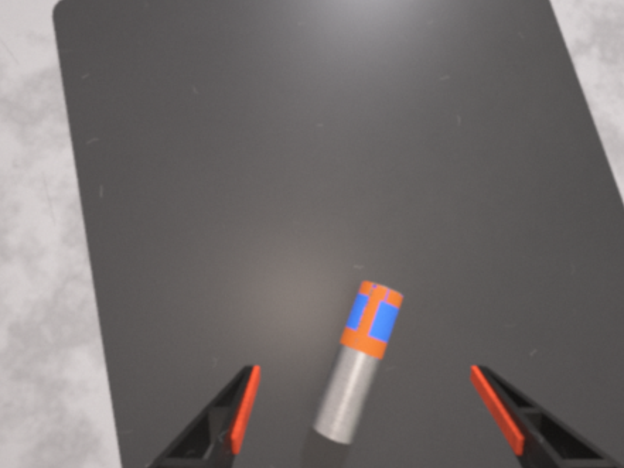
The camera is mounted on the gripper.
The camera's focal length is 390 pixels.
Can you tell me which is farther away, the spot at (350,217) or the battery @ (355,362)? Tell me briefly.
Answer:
The spot at (350,217) is deeper.
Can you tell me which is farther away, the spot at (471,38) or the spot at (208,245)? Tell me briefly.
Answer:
The spot at (471,38) is deeper.
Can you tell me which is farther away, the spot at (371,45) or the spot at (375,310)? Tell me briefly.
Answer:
The spot at (371,45) is deeper.
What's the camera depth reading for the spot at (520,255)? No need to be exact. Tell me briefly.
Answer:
Depth: 21 cm.
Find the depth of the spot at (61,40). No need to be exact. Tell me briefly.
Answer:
21 cm.
